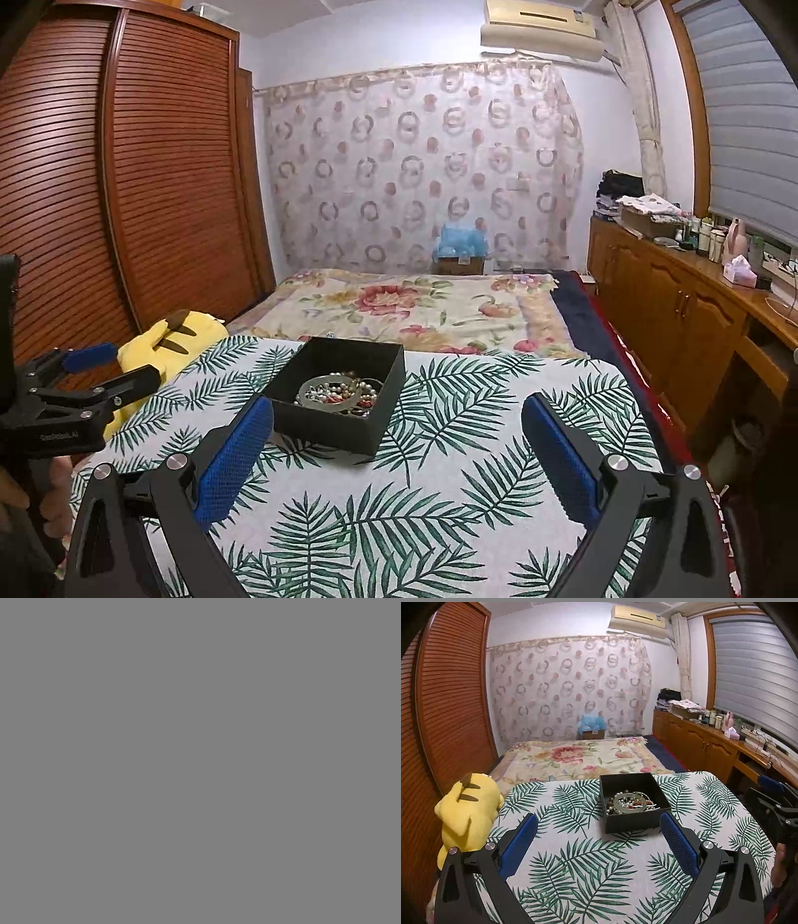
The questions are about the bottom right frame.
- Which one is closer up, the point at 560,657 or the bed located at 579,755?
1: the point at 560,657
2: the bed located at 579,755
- 2
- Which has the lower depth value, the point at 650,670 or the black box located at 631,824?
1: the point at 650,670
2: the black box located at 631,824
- 2
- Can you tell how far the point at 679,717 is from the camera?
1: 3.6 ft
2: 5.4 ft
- 2
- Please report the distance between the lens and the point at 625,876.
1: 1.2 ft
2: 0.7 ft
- 2
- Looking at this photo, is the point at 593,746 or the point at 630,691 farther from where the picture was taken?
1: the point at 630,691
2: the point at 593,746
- 1
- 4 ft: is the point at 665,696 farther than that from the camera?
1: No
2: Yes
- 2
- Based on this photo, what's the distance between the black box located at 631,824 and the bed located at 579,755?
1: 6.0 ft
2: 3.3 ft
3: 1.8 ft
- 2
